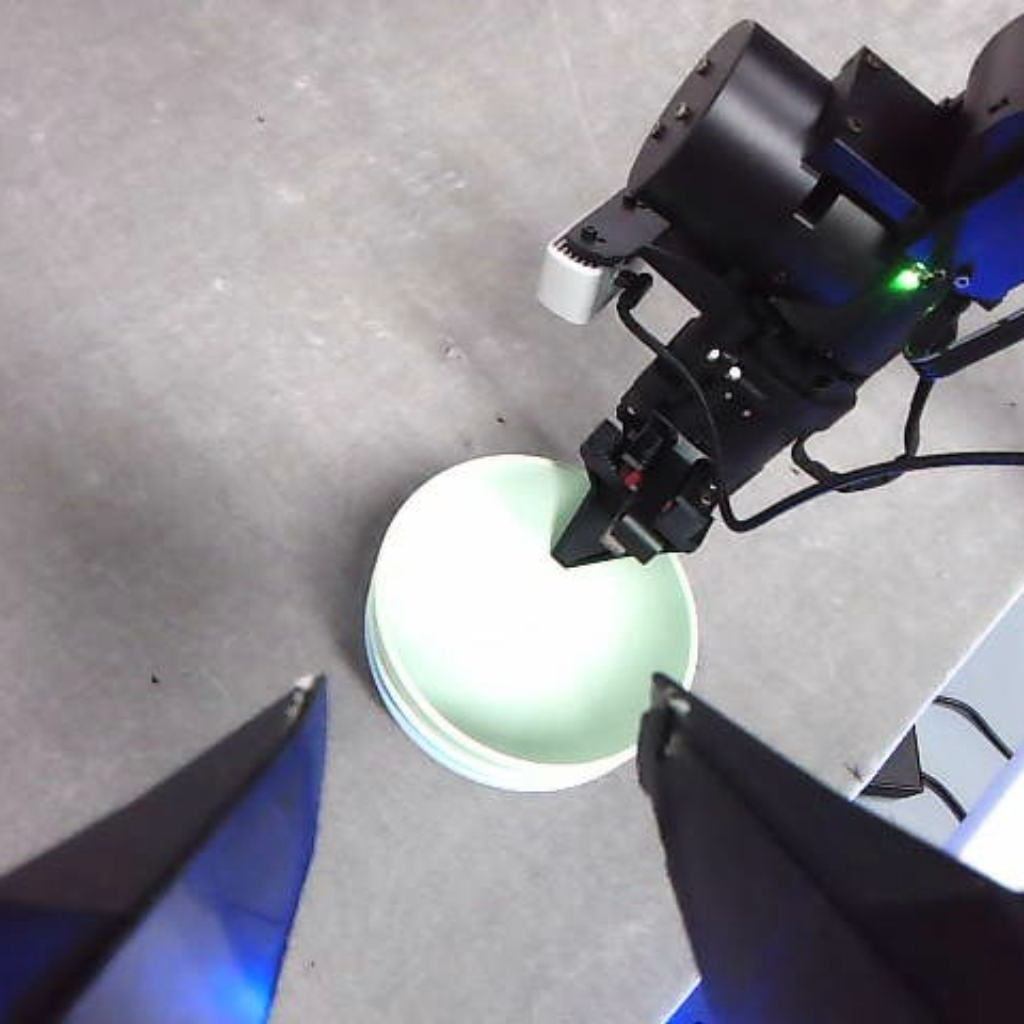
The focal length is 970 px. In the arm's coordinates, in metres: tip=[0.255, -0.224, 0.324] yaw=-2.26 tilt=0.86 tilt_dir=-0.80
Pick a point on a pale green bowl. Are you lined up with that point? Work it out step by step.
Pale green bowl: at (510, 660)
Going straight down, the gripper lands at: (391, 931)
Gap right in the image ≈ 0.046 m
Gap up in the image ≈ 0.108 m
Image right, in the arm's axes = (cos(yaw), sin(yaw)) = (cos(-2.26), sin(-2.26)) = (-0.636, -0.772)
Image up, in the arm's axes = (-sin(yaw), cos(yaw)) = (0.772, -0.636)
Move = gap right × image right + gap up × image up = 0.046 × (-0.636, -0.772) + 0.108 × (0.772, -0.636) = (0.054, -0.104) m
Goal = tip + move = (0.255, -0.224) + (0.054, -0.104) = (0.309, -0.328) m
Distance to move = √(0.054² + (-0.104)²) = 0.117 m
Lined up (within 0.02 m)? 0.117 ≥ 0.02, so no
